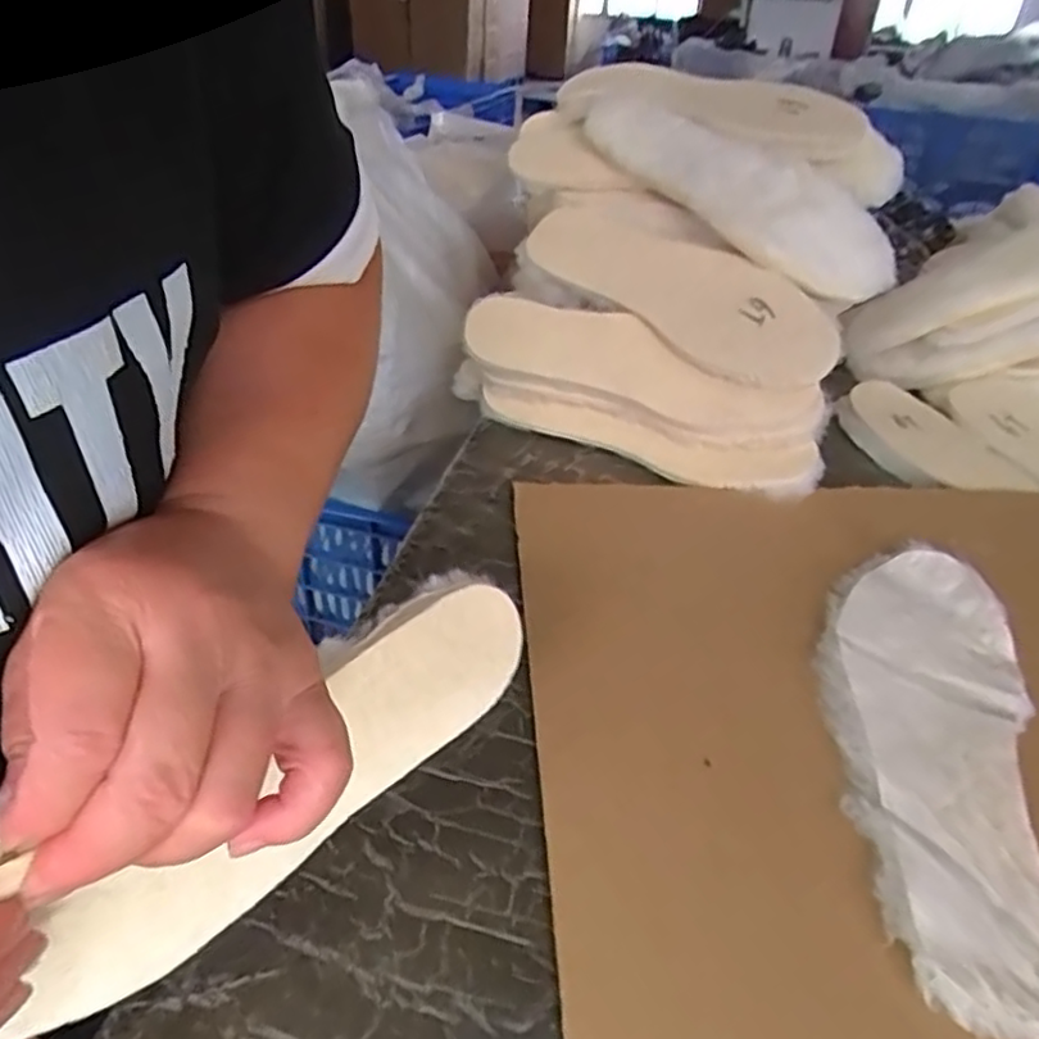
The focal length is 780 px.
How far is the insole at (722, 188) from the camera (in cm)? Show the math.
Opposite edges: (605, 98), (882, 292)
Actual size: about 28.6 cm
Apparent size = sqrt((882 - 605)^2 + (292 - 98)^2) = 338 px
Distance = focal length * actual size / apparent size = 780 * 28.6 / 338 = 66.0 cm
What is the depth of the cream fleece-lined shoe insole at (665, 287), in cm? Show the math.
Opposite edges: (532, 229), (834, 367)
Actual size: about 26.9 cm
Apparent size = sqrt((834 - 532)^2 + (367 - 229)^2) = 332 px
Distance = focal length * actual size / apparent size = 780 * 26.9 / 332 = 63.2 cm
